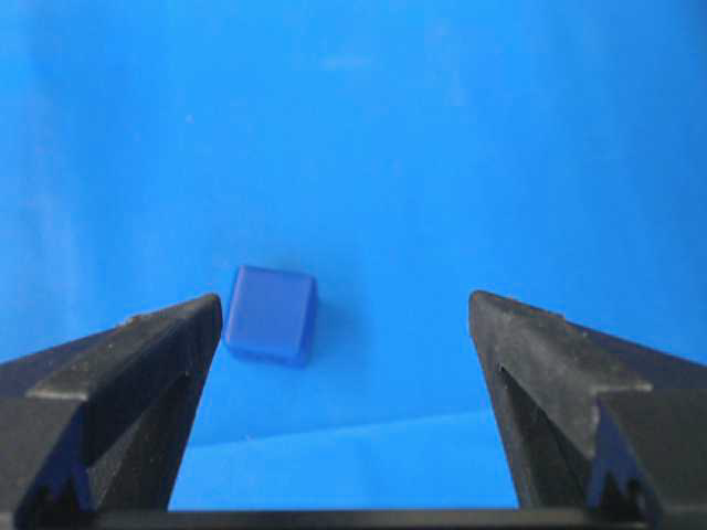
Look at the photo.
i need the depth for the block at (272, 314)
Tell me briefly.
Maybe 34.9 cm.
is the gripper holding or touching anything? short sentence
The gripper is open and doesn't appear to be holding anything.
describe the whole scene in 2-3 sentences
Two dark gripper fingers come in from the lower left and lower right corners, spread apart. Below them is a bright blue surface with a line or edge running across its lower part. A small darker blue block sits on the surface, nearer the left finger.
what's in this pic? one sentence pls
A wrist-camera view of a dark two-fingered gripper open over a bright blue surface with a single darker blue block on it.
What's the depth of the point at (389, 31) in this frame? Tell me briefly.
Depth: 44.3 cm.
